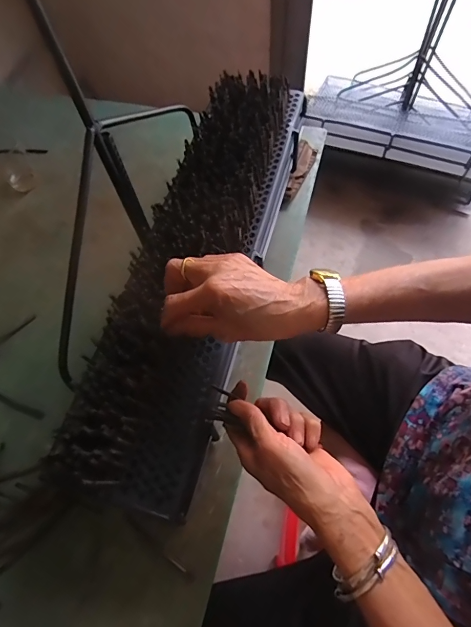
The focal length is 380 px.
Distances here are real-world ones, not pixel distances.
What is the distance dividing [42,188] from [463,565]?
73.4 centimetres

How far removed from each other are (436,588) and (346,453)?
0.23 meters

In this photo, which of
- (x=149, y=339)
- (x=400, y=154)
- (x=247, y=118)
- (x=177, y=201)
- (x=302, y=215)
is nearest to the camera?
(x=149, y=339)

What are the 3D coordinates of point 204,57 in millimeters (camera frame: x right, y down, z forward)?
(-132, -1093, 1636)

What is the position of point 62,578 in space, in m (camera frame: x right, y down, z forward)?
(-0.182, 0.279, 0.403)

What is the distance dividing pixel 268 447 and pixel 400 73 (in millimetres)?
1489

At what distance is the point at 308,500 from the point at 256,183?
1.224 ft

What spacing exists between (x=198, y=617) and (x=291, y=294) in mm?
342

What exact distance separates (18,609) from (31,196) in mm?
565

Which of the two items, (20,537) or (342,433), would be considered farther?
(342,433)

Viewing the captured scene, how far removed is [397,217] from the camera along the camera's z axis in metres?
1.45

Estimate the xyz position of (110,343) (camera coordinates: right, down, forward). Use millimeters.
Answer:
(-136, 33, 416)

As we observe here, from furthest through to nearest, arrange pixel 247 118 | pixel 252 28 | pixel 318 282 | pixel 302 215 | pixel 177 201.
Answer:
pixel 252 28 > pixel 302 215 > pixel 247 118 > pixel 177 201 > pixel 318 282

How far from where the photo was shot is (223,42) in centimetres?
156.2

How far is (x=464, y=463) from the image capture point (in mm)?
370

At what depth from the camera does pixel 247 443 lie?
34.2 cm

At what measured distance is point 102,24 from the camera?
1.54 m

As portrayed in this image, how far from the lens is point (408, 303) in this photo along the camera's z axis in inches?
14.13

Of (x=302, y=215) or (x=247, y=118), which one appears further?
(x=302, y=215)

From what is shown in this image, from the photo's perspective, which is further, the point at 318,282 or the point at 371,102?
the point at 371,102

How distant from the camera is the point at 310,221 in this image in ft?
4.32

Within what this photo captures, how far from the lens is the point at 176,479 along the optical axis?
1.214 feet

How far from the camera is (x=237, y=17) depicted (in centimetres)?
145.1
